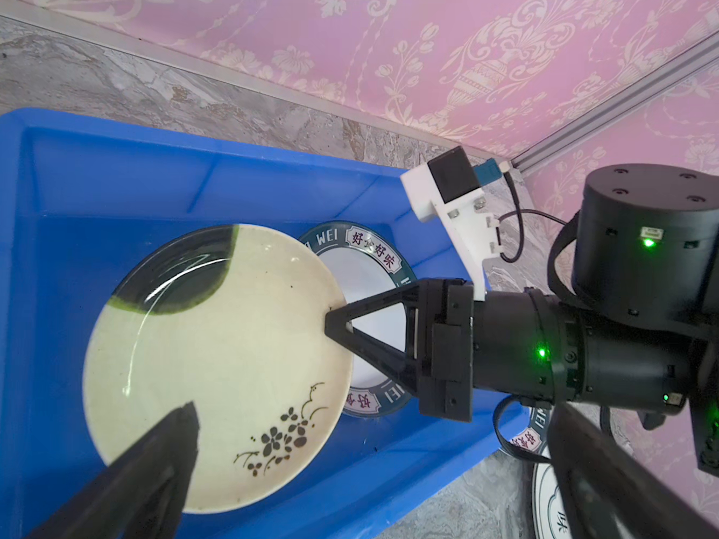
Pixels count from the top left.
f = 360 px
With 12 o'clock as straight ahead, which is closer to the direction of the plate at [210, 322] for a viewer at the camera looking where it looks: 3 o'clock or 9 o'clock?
9 o'clock
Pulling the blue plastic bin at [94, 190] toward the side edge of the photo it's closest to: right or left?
Left
